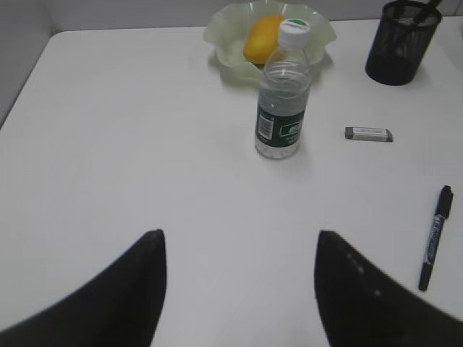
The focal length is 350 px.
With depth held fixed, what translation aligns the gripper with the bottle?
Right: 5.4 centimeters / up: 2.2 centimeters.
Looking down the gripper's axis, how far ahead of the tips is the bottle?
About 28.3 centimeters.
